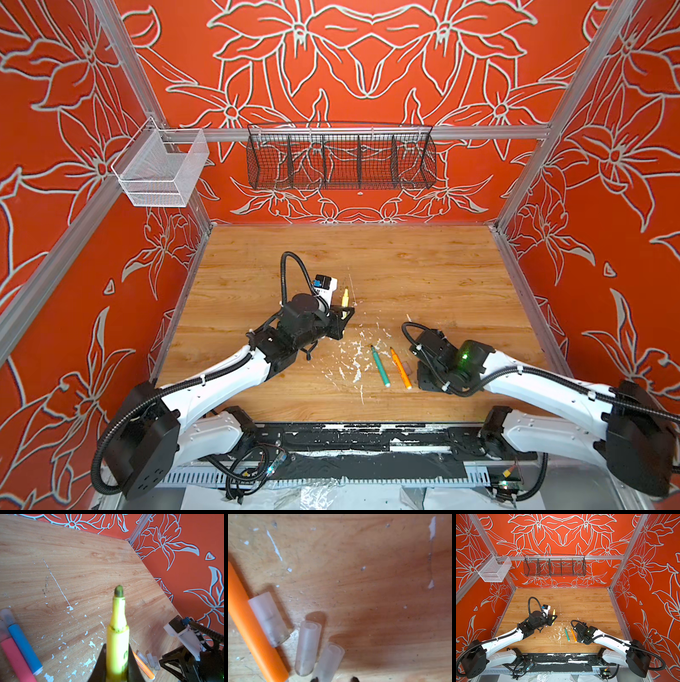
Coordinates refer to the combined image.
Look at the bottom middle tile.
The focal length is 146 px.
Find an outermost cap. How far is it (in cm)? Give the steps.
Pixel: (327, 667)
Endpoints: (317, 664), (335, 673)
Size in pixels = √((335 - 317)² + (673 - 664)²) = 20 px
Real size ≈ 1.5 cm
Distance = focal length · real size / size in pixels = 146 · 1.5 / 20 = 10.9 cm
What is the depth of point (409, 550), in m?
0.096
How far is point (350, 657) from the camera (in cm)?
11.7
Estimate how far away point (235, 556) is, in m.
0.106
